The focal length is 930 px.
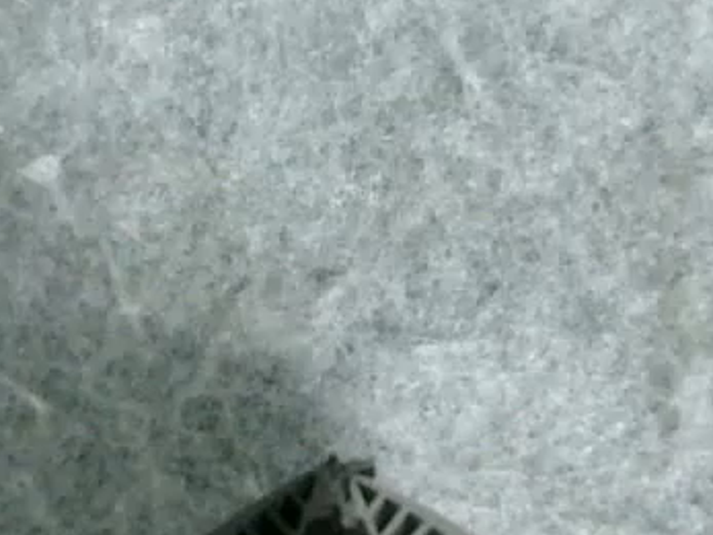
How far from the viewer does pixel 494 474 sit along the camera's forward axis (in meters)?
0.13

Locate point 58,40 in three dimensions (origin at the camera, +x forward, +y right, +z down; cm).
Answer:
(14.9, -4.6, -3.5)

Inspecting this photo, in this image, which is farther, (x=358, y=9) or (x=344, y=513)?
(x=358, y=9)

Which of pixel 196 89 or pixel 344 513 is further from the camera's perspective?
pixel 196 89

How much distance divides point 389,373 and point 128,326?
0.04m

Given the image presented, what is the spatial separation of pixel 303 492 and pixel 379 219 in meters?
0.04

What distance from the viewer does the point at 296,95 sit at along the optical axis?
5.56 inches

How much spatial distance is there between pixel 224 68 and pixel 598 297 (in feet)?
0.22

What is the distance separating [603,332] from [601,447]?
0.02 meters

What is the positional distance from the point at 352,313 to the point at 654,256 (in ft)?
0.15

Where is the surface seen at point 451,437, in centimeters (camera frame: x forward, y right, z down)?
(13.3, 1.4, 2.5)

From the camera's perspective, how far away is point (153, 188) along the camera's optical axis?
0.474 ft

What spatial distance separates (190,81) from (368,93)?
2.8cm

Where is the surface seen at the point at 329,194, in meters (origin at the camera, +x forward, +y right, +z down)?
(0.138, -0.004, -0.011)

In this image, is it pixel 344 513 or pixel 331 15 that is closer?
pixel 344 513

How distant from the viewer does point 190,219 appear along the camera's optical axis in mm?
140

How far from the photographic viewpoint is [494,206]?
136 mm

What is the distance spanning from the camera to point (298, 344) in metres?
0.14

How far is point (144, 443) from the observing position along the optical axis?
0.14 m

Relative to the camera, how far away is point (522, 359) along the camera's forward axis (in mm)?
133

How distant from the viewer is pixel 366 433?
0.440ft
